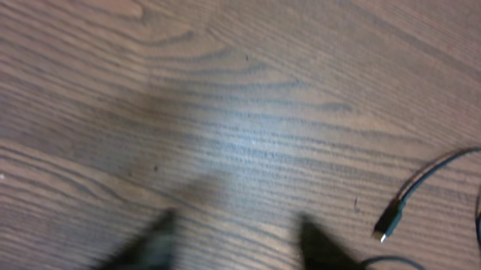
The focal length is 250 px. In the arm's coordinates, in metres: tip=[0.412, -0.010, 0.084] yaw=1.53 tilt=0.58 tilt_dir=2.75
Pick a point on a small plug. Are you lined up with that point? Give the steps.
Small plug: at (388, 221)
Going straight down, the gripper lands at: (213, 190)
Offset right in the image ≈ 0.151 m
Offset up in the image ≈ -0.030 m
Image right, in the arm's axes = (cos(yaw), sin(yaw)) = (cos(1.53), sin(1.53)) = (0.041, 0.999)
Image up, in the arm's axes = (-sin(yaw), cos(yaw)) = (-0.999, 0.041)
Move = offset right · image right + offset up · image up = 0.151 · (0.041, 0.999) + (-0.030) · (-0.999, 0.041) = (0.036, 0.150) m
Target = tip + move = (0.412, -0.010) + (0.036, 0.150) = (0.448, 0.140) m
Distance to move = √(0.036² + 0.150²) = 0.154 m
Lined up (within 0.02 m)? 0.154 ≥ 0.02, so no
